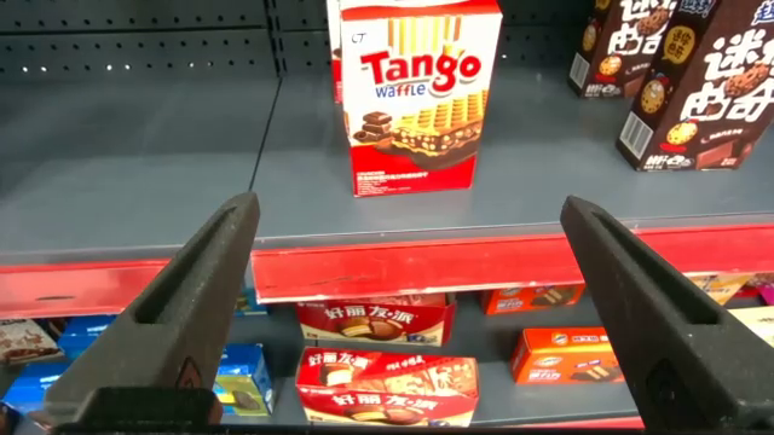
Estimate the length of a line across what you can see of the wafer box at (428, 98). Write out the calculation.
True span ≈ 9.9 cm
Opposite edges: (342, 98), (487, 98)
Apparent span = 487 - 342 = 145 px
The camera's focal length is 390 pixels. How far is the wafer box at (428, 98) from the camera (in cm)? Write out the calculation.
Distance = focal length · true span / apparent span = 390 · 9.9 / 145 = 26.6 cm
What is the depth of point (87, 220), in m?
0.30
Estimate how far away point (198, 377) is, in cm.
8.0
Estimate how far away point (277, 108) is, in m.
0.41
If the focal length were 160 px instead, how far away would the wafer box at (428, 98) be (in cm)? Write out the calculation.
Distance = focal length · true span / apparent span = 160 · 9.9 / 145 = 10.9 cm
